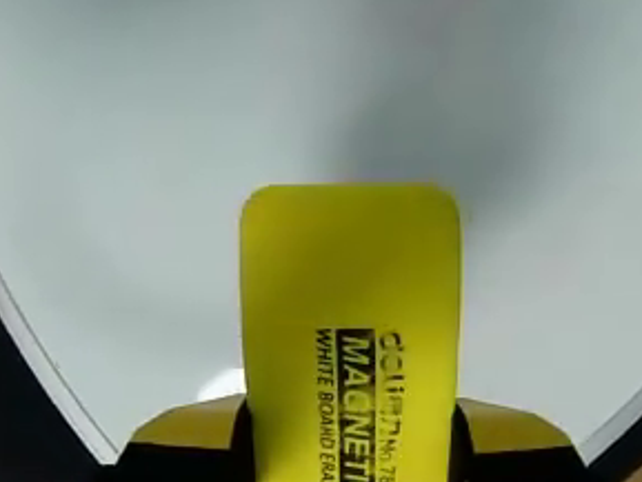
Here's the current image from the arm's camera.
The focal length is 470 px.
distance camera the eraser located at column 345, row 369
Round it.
~9 centimeters
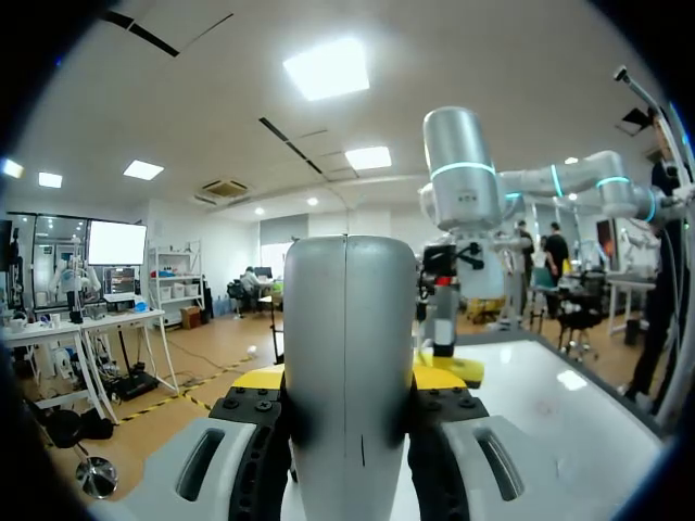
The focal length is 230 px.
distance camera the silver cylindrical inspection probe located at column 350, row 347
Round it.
~7 centimeters
